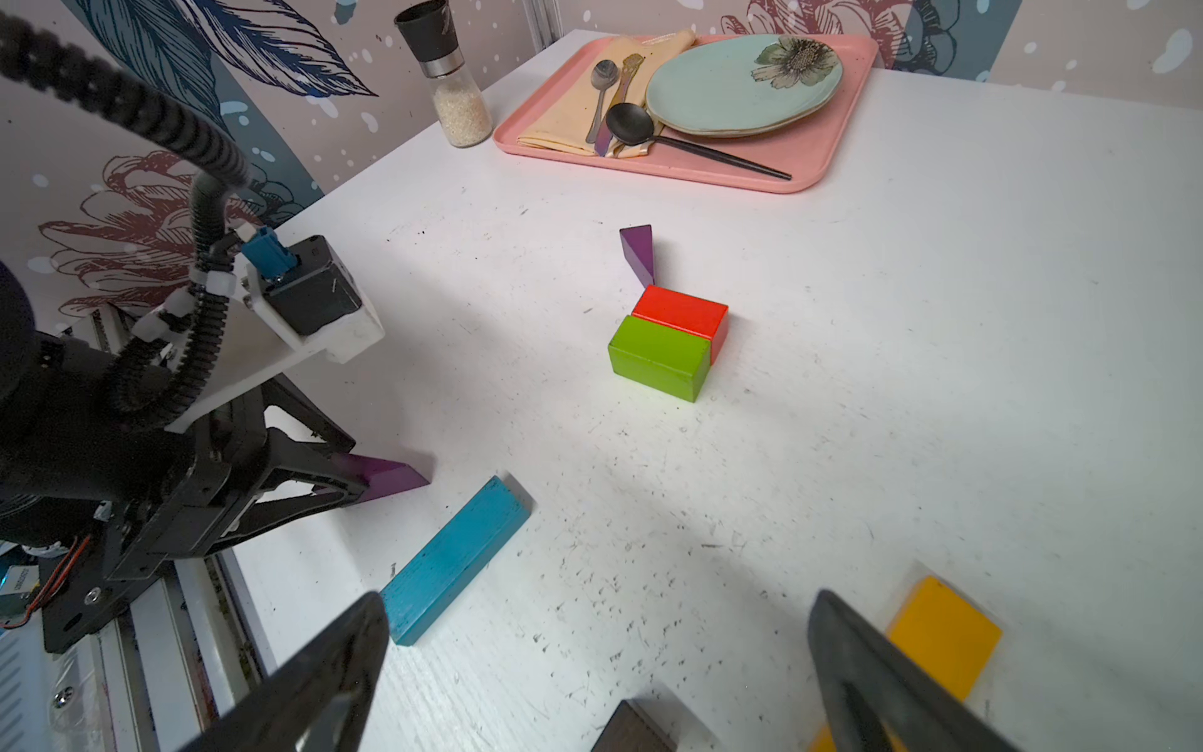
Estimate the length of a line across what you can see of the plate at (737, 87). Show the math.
Actual size ≈ 19.4 cm
Edges: (647, 103), (842, 68)
Apparent size = √((842 − 647)² + (103 − 68)²) = 198 px
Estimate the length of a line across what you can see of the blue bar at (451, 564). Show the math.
Actual size ≈ 3.2 cm
Edges: (428, 543), (469, 581)
Apparent size = √((469 − 428)² + (581 − 543)²) = 56 px
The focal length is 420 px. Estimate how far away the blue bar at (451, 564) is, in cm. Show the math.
Depth = focal length × actual size / apparent size = 420 × 3.2 / 56 = 24.0 cm
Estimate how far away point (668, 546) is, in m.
0.23
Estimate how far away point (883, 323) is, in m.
0.28
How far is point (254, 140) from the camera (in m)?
0.54
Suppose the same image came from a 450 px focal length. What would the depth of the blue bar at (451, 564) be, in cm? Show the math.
Depth = focal length × actual size / apparent size = 450 × 3.2 / 56 = 25.7 cm
